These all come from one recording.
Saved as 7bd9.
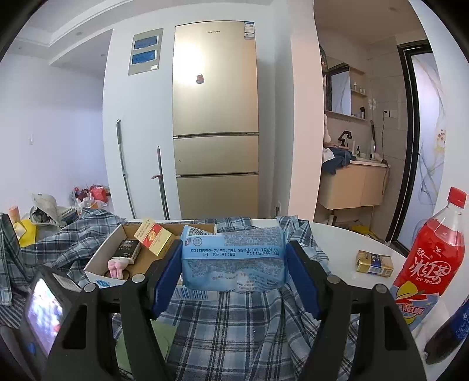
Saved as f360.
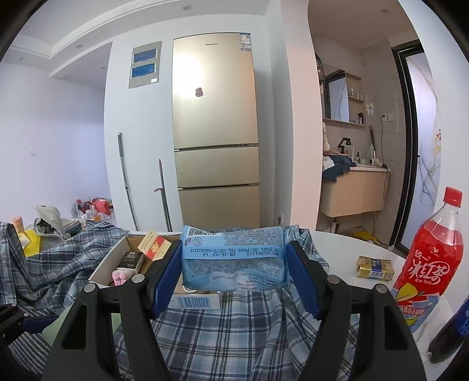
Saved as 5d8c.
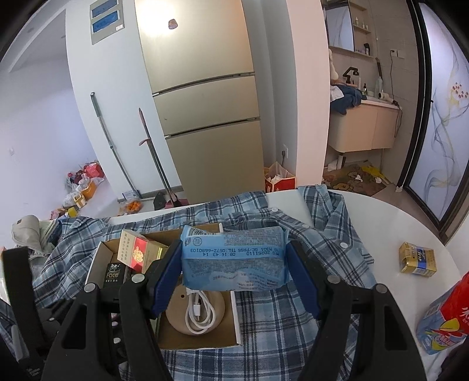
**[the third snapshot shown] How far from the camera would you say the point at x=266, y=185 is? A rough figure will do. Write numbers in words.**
One hundred twenty-five centimetres

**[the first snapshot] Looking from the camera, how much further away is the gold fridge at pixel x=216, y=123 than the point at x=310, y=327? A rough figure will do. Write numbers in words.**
Eighty-five centimetres

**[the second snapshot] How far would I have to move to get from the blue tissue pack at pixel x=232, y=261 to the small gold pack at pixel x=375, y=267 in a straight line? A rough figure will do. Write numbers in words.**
Thirty-four centimetres

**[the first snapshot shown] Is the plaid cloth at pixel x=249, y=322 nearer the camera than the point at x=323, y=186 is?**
Yes

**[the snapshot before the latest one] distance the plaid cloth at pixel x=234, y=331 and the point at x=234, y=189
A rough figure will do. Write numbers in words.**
Ninety-seven centimetres

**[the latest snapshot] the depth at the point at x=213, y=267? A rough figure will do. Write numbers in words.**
Ten centimetres

